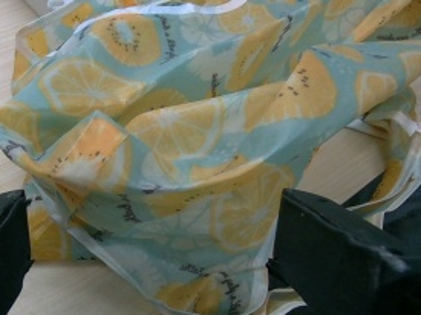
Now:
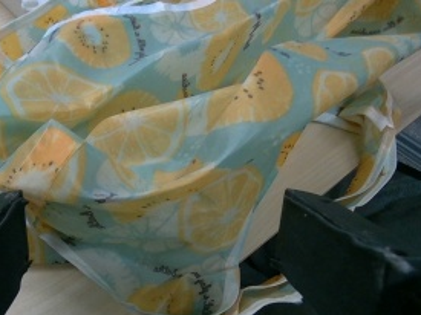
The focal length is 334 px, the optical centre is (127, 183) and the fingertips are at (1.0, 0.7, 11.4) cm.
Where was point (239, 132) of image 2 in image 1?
[286, 128]
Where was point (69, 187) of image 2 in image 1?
[116, 177]
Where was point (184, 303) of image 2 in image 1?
[211, 302]
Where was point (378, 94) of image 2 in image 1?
[407, 99]
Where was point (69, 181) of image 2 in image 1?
[116, 171]
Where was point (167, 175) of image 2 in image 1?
[205, 170]
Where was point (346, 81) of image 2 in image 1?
[386, 82]
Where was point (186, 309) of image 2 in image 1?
[212, 309]
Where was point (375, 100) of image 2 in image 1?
[404, 105]
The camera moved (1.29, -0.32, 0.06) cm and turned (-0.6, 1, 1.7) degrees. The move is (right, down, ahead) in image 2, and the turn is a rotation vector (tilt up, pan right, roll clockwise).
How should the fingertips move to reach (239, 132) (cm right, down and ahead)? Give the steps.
In image 1: (286, 128)
Lens distortion: small
With the camera's turn undone = (286, 128) rotated by (0.6, -1, -1.7) degrees = (277, 120)
Shift in x = 277 − 239 = 38 px
Pixels from centre = 277 − 127 = 150 px
Depth = (focal length × move right − pixels from centre × move ahead) / shift = (334 × 1.29 − 150 × 0.06) / 38 = (430.86 − 9) / 38 = 421.86 / 38 = 11.1 cm
Right of the camera = (x − centre x) × depth / focal length = (239 − 127) × 11.1 / 334 = 3.7 cm
Down from the camera = (y − centre y) × depth / focal length = (132 − 183) × 11.1 / 334 = -1.7 cm
Offset = (right, down, depth) − fingertips = (3.7, -1.7, 11.1) − (1.0, 0.7, 11.4) = (2.7, -2.4, -0.3) cm
Between the fingers? no
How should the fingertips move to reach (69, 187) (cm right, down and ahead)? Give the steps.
In image 1: (116, 177)
Lens distortion: small
With the camera's turn undone = (116, 177) rotated by (0.6, -1, -1.7) degrees = (110, 174)
Shift in x = 110 − 69 = 41 px
Pixels from centre = 110 − 127 = -17 px
Depth = (focal length × move right − pixels from centre × move ahead) / shift = (334 × 1.29 − (-17) × 0.06) / 41 = (430.86 − (-1.02)) / 41 = 431.88 / 41 = 10.5 cm
Right of the camera = (x − centre x) × depth / focal length = (69 − 127) × 10.5 / 334 = -1.8 cm
Down from the camera = (y − centre y) × depth / focal length = (187 − 183) × 10.5 / 334 = 0.1 cm
Offset = (right, down, depth) − fingertips = (-1.8, 0.1, 10.5) − (1.0, 0.7, 11.4) = (-2.8, -0.6, -0.9) cm
Between the fingers? maybe
